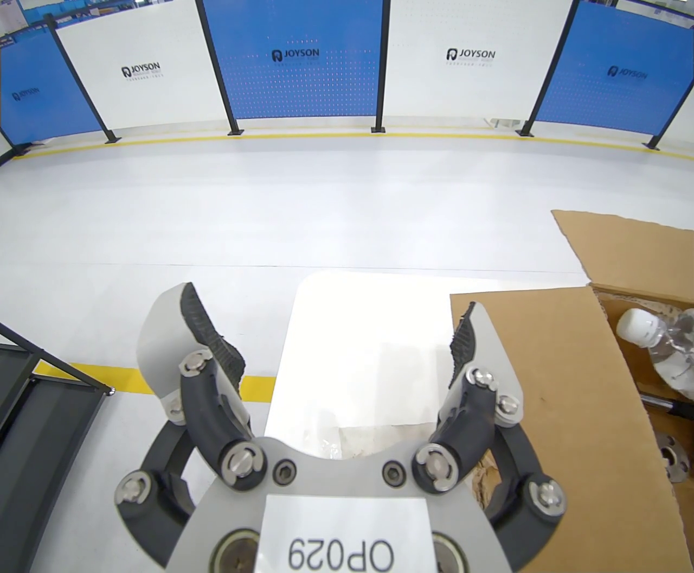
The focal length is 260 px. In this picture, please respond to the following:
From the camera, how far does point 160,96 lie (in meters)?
2.337

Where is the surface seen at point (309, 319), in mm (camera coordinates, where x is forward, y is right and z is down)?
(409, -39, 44)

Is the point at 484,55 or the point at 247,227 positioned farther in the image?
the point at 484,55

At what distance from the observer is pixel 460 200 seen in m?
1.757

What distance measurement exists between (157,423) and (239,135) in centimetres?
255.2

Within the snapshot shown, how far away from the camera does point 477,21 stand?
183.7 cm

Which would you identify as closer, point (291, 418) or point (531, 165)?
point (291, 418)

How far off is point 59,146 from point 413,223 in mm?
3845

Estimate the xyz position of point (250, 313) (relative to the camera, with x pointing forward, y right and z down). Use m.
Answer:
(1.211, -0.393, 0.104)

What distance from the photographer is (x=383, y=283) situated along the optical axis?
453 mm

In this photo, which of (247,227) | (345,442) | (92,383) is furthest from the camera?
(247,227)

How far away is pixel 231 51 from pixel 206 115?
24.79 inches

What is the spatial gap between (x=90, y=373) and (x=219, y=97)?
250.8cm

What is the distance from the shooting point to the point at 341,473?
0.081 metres

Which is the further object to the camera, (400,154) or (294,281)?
(400,154)

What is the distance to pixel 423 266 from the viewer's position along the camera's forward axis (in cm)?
137.4

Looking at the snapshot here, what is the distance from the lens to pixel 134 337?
3.848 feet

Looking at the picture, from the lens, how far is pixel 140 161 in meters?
2.222

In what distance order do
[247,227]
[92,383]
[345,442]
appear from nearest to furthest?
1. [345,442]
2. [92,383]
3. [247,227]

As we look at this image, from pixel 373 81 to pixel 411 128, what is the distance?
556mm

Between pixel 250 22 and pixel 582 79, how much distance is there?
2.889 metres

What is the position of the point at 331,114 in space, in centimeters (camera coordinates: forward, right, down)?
(240.5, -2.6, -167.1)

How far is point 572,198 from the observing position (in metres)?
1.782
